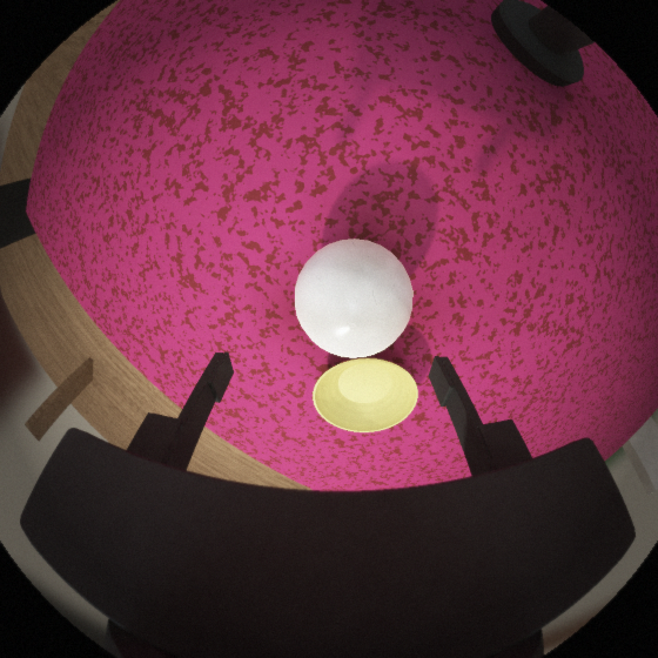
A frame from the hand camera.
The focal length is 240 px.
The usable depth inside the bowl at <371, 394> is 0.020 m.
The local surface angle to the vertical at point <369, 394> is 90 deg.
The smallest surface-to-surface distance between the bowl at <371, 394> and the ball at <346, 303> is 0.018 m.
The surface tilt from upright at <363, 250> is 22 deg.
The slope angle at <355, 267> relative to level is 48 deg.
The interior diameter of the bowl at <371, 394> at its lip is 0.084 m.
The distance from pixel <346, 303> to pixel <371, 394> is 0.133 m.
